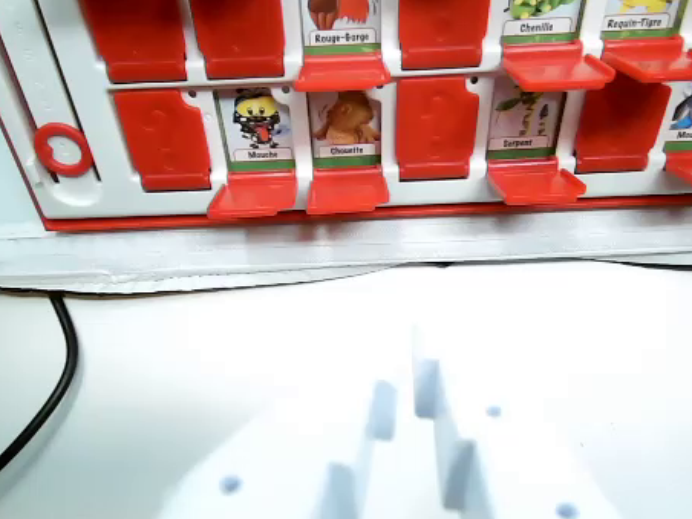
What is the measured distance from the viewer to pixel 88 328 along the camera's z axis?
22.2 centimetres

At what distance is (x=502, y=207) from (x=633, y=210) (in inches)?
2.03

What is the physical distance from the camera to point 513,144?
0.644 feet

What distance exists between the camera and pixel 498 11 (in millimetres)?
170

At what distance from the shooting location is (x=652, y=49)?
172mm

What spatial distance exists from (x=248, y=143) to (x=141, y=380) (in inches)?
4.20

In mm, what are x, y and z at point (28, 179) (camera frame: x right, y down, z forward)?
(-117, -29, 198)

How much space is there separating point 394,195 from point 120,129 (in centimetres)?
10.1

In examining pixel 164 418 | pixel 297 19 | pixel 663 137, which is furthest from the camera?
pixel 164 418

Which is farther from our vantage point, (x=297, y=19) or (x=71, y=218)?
(x=71, y=218)

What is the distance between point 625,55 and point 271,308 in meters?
0.155

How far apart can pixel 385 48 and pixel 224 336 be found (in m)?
0.127

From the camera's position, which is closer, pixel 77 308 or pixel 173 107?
pixel 173 107

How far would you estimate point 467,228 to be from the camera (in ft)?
0.696

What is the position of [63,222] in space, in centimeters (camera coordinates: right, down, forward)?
(-11.1, -1.4, 21.1)

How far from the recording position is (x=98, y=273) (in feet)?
0.709

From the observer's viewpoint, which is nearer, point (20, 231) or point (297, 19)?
point (297, 19)

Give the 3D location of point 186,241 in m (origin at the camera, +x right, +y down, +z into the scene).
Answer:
(-0.065, -0.007, 0.215)

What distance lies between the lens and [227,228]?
0.215 metres

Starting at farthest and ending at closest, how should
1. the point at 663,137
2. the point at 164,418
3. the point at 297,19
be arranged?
the point at 164,418 > the point at 663,137 > the point at 297,19

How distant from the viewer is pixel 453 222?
212 mm

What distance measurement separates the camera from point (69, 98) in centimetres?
18.6

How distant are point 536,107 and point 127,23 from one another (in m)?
0.138
